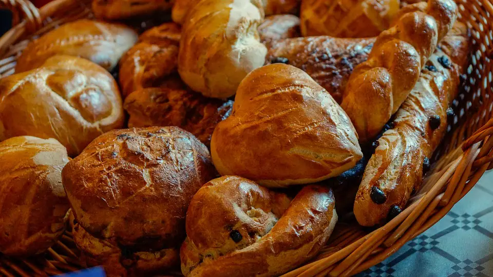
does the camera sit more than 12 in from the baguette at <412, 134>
yes
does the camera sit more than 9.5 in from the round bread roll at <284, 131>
yes
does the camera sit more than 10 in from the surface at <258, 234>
yes
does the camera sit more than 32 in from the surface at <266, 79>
no
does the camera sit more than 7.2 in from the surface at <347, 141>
yes
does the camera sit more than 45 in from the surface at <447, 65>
no
